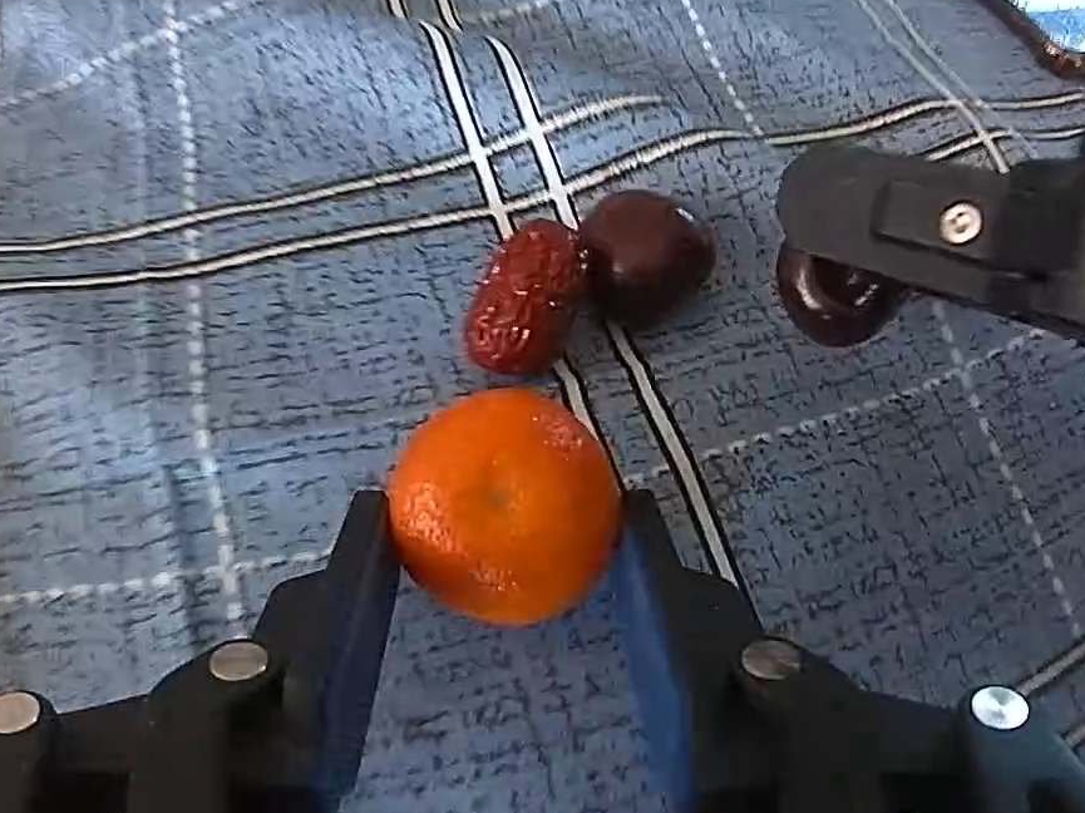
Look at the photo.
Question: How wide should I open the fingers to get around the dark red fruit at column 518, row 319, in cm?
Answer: around 1.9 cm

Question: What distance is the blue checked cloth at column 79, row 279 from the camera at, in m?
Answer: around 0.158 m

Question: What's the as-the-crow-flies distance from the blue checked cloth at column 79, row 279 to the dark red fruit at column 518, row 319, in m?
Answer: around 0.102 m

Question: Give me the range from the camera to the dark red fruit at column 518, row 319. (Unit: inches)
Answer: around 5.5 in

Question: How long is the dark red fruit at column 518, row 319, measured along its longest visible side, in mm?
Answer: around 30 mm

